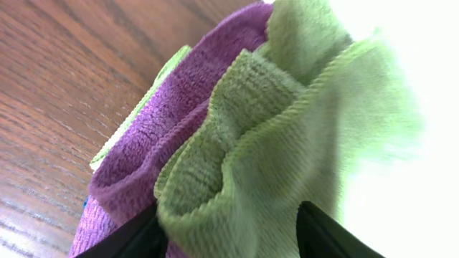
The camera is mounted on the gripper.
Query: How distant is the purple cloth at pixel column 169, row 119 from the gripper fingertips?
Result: 0.047 m
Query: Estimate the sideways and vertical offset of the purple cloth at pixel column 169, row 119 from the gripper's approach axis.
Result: left 0.027 m and up 0.030 m
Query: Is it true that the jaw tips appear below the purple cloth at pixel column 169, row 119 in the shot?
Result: yes
